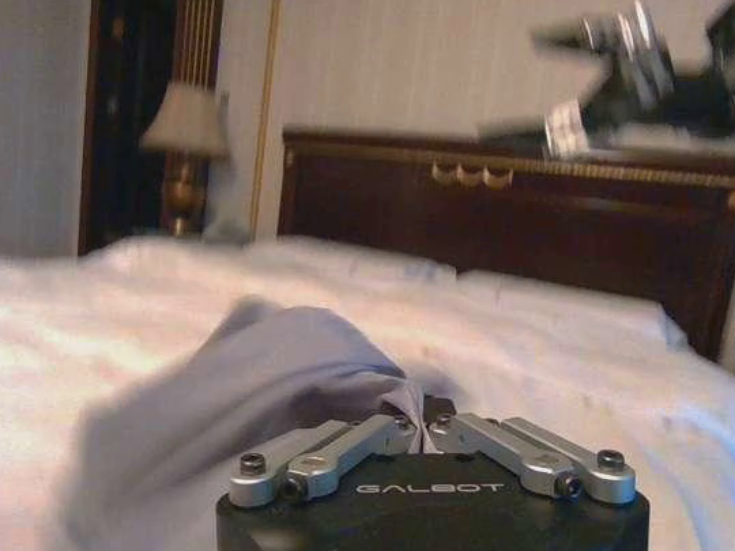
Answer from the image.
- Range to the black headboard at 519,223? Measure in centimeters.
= 204
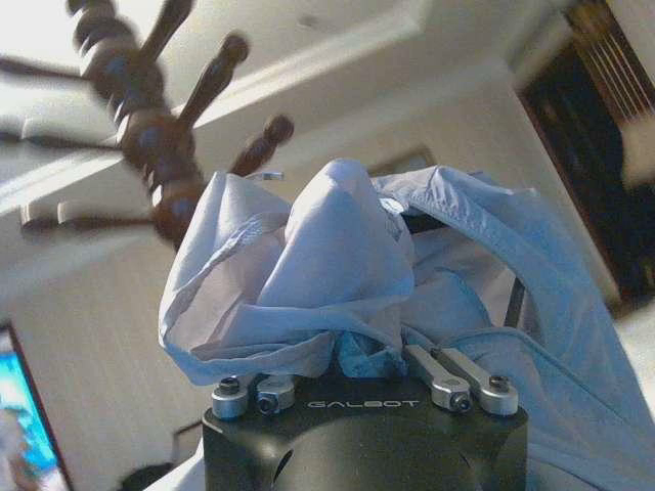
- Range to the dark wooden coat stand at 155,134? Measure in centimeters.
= 44
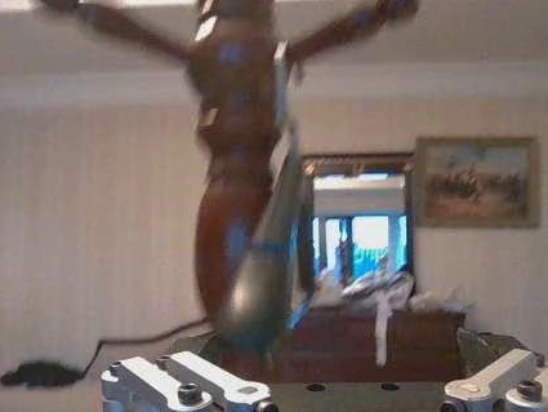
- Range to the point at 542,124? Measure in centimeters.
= 333
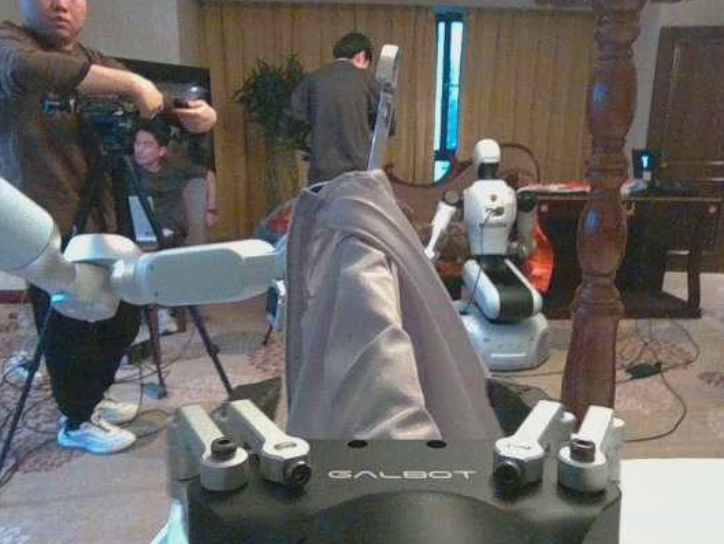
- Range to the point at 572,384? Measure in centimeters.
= 101
